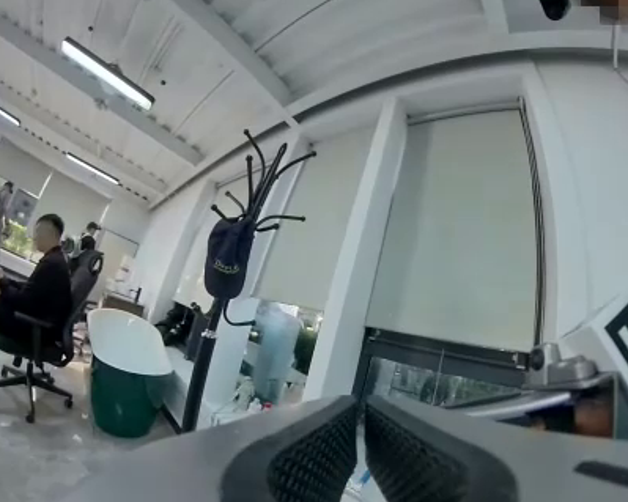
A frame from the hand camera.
1. Can you estimate how far the spot at <332, 329> is from the dark cap at <230, 260>?
a) 0.93 m
b) 0.52 m
c) 1.68 m
d) 0.29 m
b)
2. Which one's further back, the spot at <186, 375> or the dark cap at <230, 260>?
a) the spot at <186, 375>
b) the dark cap at <230, 260>
a)
3. Would you say the spot at <455, 158> sits under 0.6 m away from the camera?
a) No
b) Yes
a)
4. How far from the camera would you say the spot at <337, 222> is?
a) 1.48 m
b) 0.95 m
c) 0.61 m
d) 0.39 m
a)
5. Tell me if the spot at <391, 199> is nearer to the camera than 0.6 m.
a) No
b) Yes
a)
6. I'm trying to figure out how much farther back the spot at <321, 126> is than the spot at <332, 329>. Any idea?
a) 0.95 m
b) 0.60 m
a)
7. Along the viewing direction, how far away is the spot at <162, 359>?
a) 0.99 m
b) 1.67 m
b)
